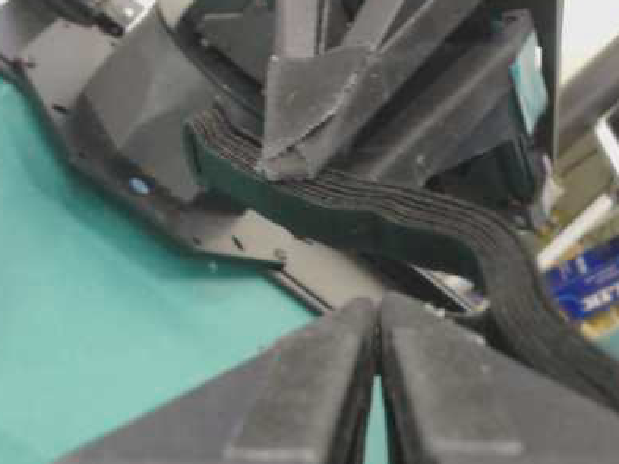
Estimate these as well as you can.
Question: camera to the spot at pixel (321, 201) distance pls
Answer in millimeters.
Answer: 170 mm

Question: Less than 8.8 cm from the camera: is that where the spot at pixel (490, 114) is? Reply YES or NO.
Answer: NO

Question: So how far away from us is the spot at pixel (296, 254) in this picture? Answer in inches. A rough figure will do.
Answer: 28 in

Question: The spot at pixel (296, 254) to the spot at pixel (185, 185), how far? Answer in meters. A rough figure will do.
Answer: 0.12 m

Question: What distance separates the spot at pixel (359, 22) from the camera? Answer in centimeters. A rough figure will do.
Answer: 18 cm

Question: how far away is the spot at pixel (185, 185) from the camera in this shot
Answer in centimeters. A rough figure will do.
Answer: 61 cm

